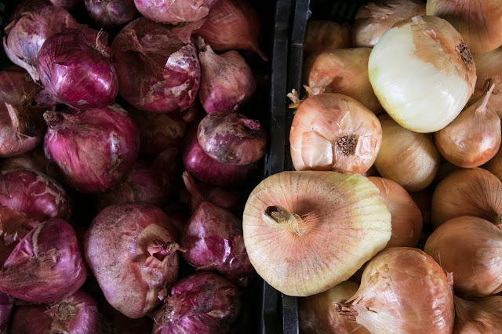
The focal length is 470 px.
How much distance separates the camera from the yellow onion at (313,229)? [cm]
34 centimeters
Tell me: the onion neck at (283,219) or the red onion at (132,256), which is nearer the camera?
the onion neck
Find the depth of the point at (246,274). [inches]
16 inches
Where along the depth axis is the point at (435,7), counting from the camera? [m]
0.42 meters
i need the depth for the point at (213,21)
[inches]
17 inches
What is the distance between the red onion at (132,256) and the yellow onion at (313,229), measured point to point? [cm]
15 centimeters
